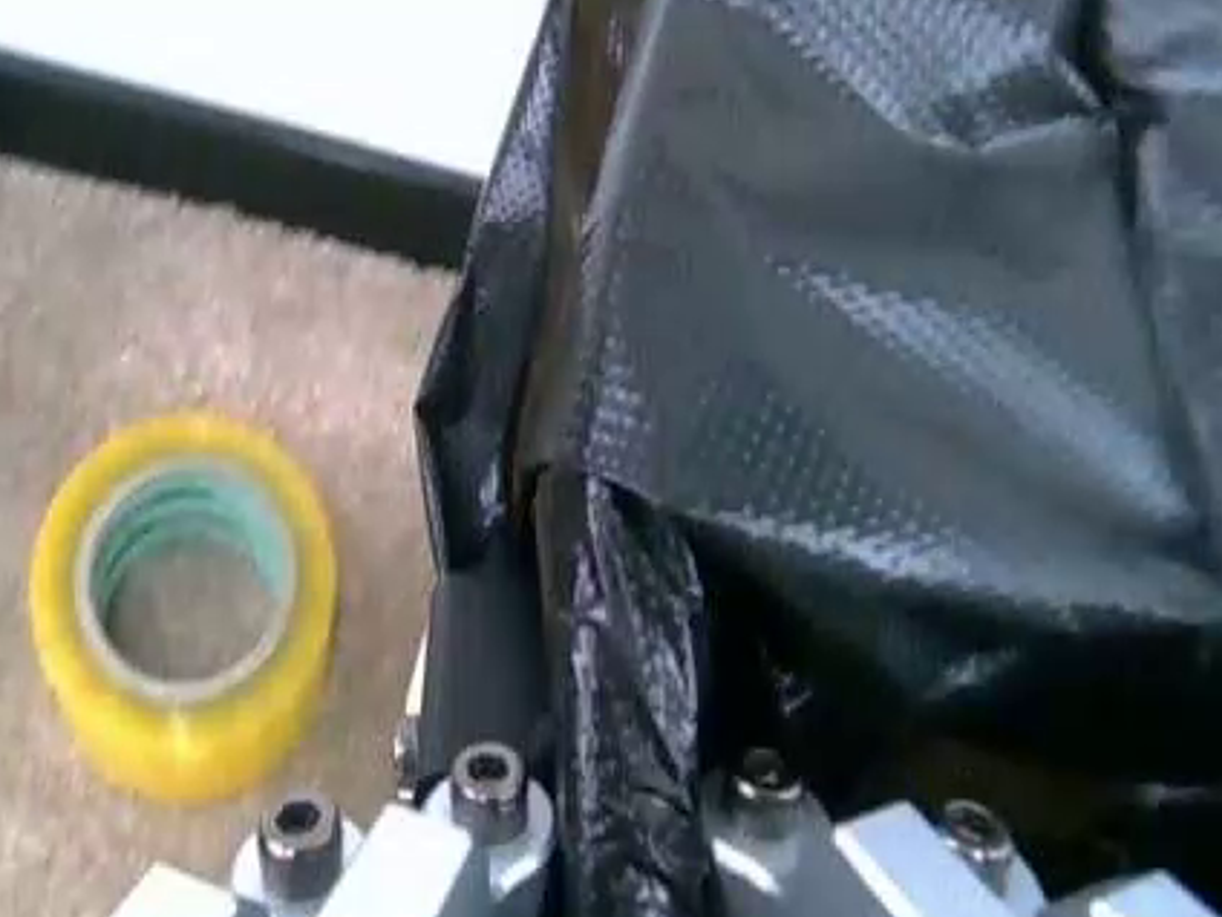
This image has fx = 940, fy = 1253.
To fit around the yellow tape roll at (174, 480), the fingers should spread 12 cm.
